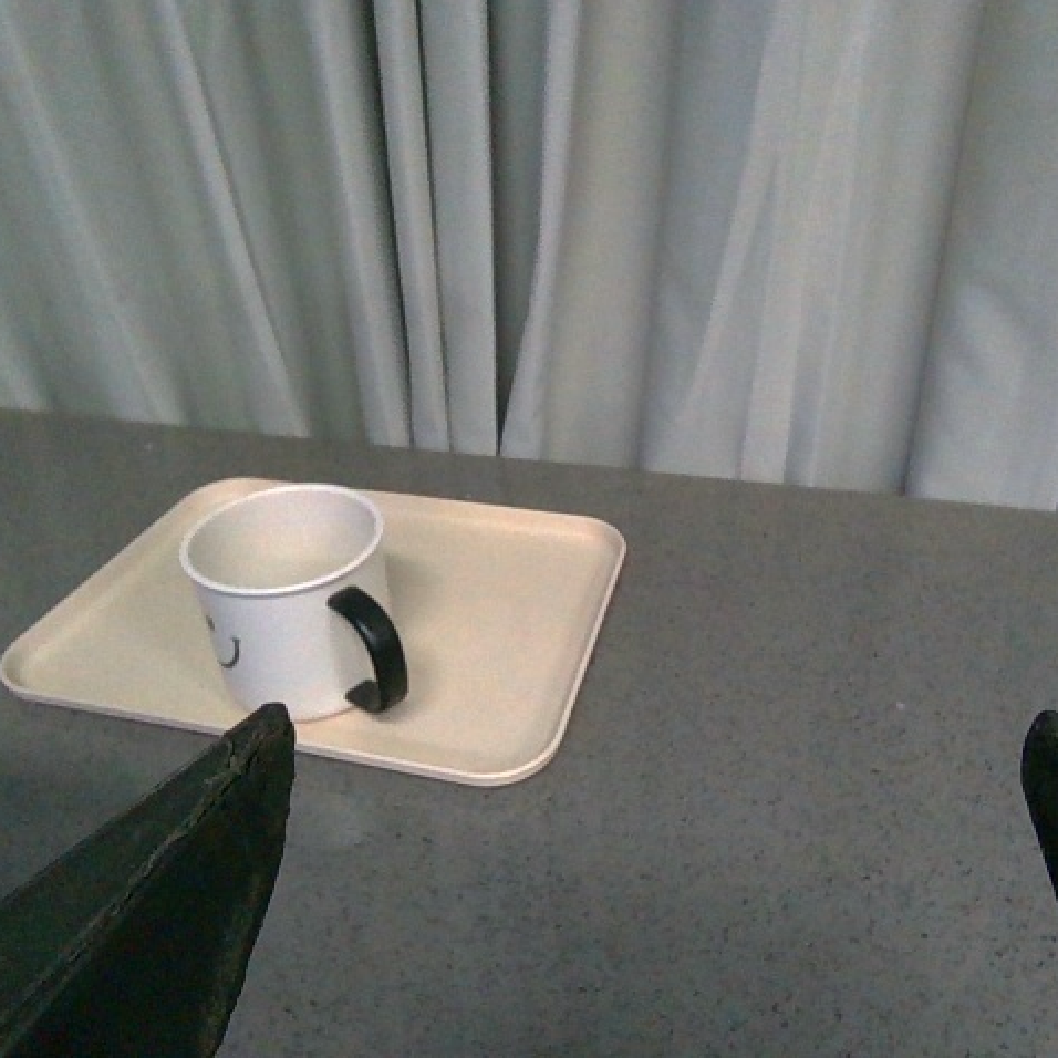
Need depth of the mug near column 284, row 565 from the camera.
Approx. 462 mm
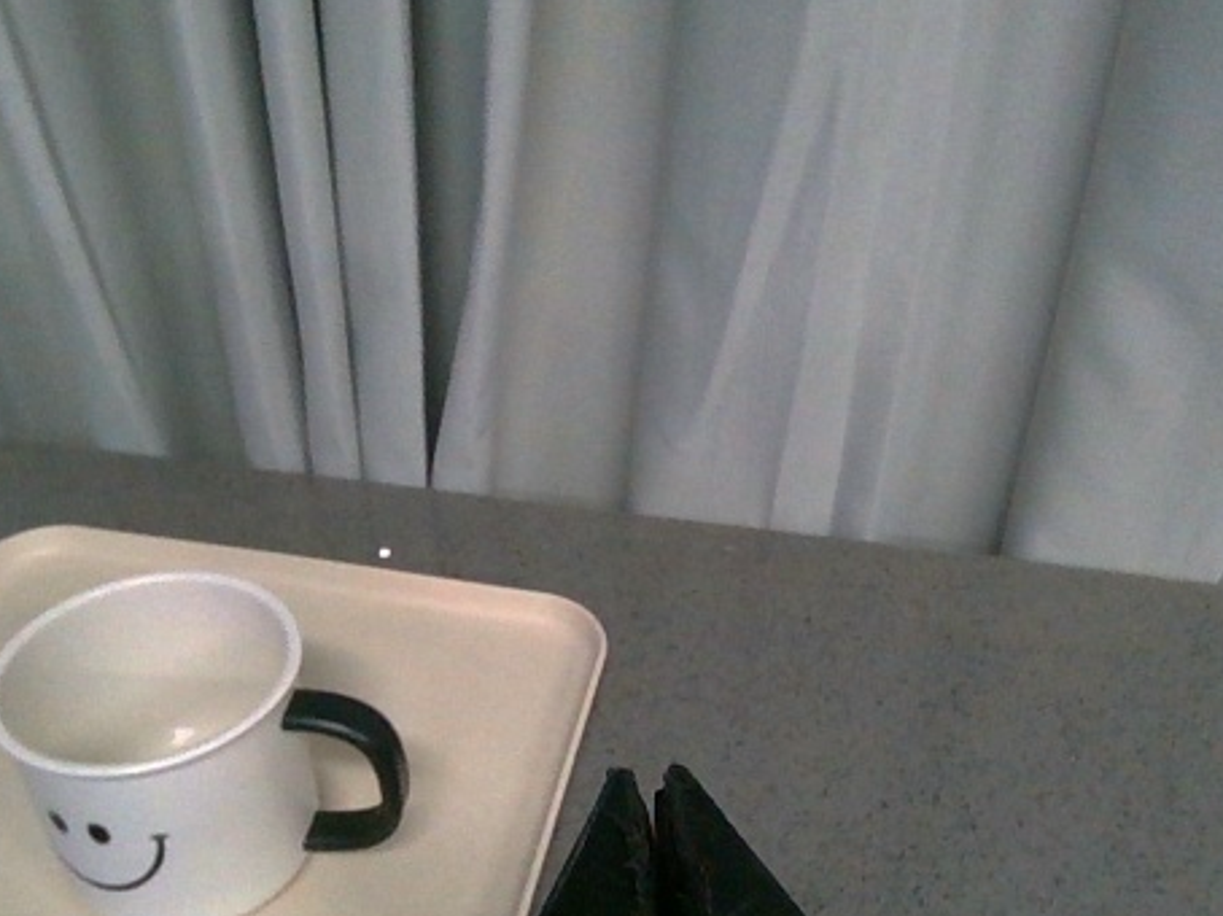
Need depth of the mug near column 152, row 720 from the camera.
Approx. 380 mm
